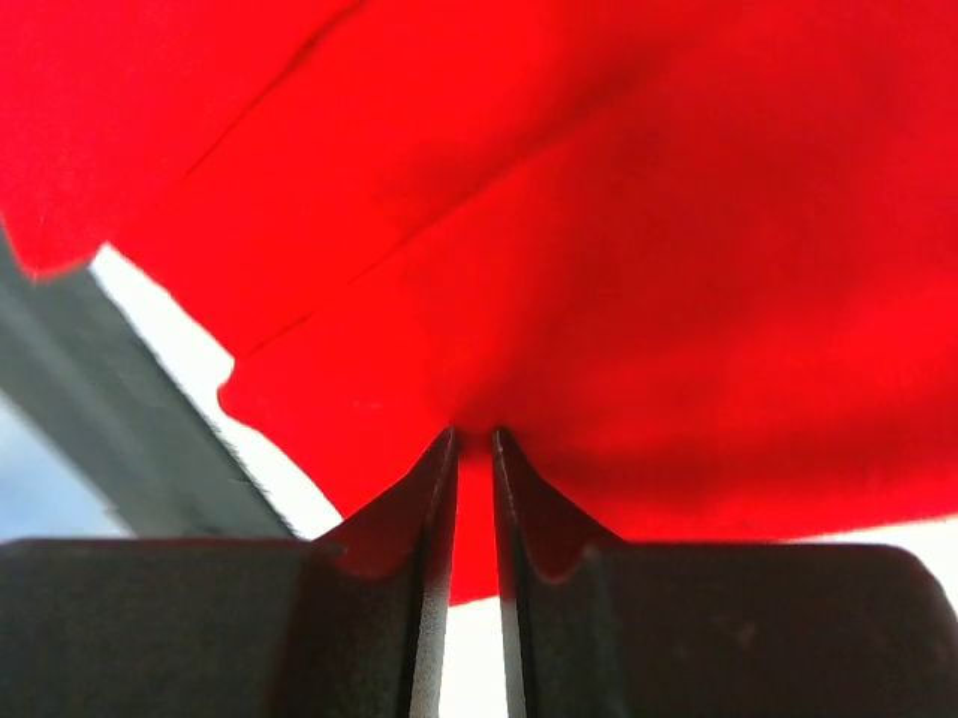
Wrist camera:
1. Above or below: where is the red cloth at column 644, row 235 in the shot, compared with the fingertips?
above
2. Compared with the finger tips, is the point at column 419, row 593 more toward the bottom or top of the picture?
bottom
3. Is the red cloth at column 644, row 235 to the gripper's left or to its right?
right
